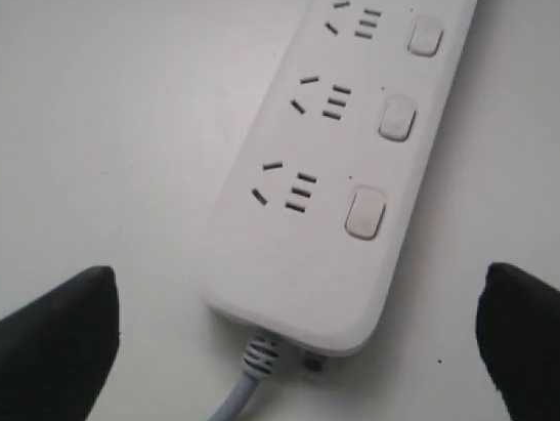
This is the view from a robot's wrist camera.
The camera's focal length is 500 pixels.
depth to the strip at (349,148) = 0.192m
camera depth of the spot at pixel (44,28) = 0.278m
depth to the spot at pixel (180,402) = 0.201m
